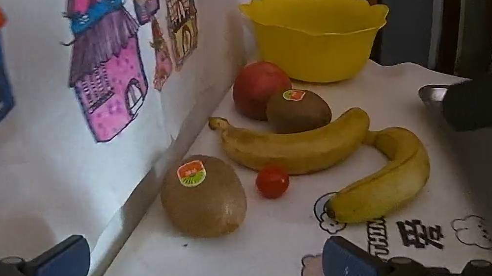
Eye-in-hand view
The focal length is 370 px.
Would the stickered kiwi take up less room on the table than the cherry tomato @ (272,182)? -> No
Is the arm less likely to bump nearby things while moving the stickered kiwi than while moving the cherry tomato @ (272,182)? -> No
